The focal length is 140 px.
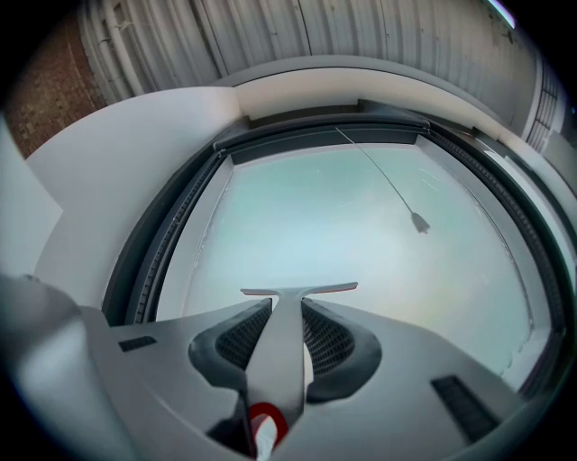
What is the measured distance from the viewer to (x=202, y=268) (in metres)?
0.247

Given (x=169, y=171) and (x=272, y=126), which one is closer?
(x=169, y=171)

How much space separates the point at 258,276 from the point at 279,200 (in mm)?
182

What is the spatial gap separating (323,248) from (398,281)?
12.7 centimetres

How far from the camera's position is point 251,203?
33.5 centimetres

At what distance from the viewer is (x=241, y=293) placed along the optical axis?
20.3 centimetres

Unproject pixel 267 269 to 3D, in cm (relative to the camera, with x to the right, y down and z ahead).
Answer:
(-3.4, 6.2, 21.9)

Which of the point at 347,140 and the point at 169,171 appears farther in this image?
the point at 347,140

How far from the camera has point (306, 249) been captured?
0.740 feet

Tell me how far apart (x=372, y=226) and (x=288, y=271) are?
169 mm

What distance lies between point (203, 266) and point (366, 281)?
29.7 cm

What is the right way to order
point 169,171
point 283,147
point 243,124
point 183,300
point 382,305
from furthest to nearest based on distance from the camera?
point 243,124, point 283,147, point 169,171, point 183,300, point 382,305

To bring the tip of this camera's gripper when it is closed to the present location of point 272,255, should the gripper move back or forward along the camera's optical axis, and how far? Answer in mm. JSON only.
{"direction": "forward", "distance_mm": 127}

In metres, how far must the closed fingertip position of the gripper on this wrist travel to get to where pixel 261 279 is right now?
0.112

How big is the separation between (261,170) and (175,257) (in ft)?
1.170

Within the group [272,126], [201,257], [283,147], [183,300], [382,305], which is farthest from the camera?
[283,147]

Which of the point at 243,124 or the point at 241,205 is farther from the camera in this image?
the point at 243,124

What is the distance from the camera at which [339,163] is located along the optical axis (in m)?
0.368

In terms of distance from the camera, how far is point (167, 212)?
0.240 metres

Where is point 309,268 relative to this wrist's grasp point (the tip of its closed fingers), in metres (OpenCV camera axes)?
(0.041, 0.004, 0.099)

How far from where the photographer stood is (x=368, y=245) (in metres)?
0.205

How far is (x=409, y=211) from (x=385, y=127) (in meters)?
0.333

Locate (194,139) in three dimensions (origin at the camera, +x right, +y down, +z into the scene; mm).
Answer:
(-338, -338, 380)

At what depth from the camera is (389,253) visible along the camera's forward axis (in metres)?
0.188

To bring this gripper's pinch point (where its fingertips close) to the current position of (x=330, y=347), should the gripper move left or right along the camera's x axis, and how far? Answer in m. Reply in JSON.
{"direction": "right", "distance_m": 0.032}

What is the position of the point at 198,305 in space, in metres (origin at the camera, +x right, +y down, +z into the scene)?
(-0.158, 0.132, 0.201)

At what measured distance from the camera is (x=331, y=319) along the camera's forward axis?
0.225ft
